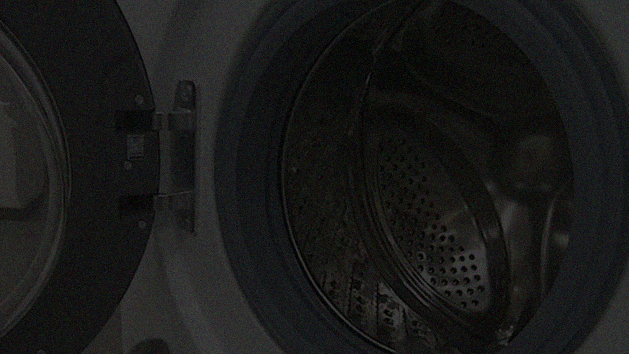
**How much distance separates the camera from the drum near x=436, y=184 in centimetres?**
Somewhere near 82 centimeters.

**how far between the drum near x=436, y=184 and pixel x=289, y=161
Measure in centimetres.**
It comes to 28 centimeters.

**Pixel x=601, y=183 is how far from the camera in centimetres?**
35 centimeters from the camera.

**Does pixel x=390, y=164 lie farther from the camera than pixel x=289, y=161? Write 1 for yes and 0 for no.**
1

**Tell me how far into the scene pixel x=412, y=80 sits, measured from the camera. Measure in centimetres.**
Roughly 82 centimeters from the viewpoint.

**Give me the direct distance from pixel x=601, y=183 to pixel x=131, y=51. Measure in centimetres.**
I'd say 37 centimeters.

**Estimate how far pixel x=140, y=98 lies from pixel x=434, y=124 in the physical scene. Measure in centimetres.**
Best guess: 43 centimeters.

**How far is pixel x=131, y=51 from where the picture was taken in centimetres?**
50 centimeters.

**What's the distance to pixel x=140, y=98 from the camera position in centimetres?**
Its depth is about 52 centimeters.

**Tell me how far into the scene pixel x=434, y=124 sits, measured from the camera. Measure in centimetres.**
The camera is 81 centimeters from pixel x=434, y=124.

